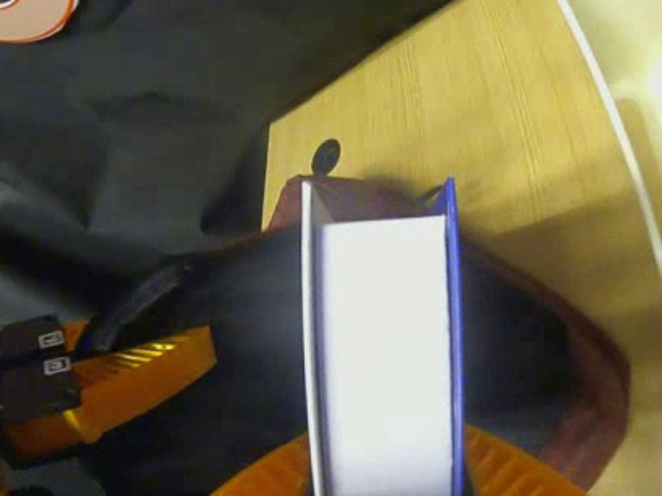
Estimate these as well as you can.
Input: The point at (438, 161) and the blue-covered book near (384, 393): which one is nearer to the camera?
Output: The blue-covered book near (384, 393)
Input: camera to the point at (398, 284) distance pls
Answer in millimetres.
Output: 114mm
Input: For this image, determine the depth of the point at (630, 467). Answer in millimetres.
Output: 301mm
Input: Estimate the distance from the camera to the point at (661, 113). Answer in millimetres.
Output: 332mm
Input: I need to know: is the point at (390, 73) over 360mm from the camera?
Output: Yes
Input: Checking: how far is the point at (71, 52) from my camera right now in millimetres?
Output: 561mm
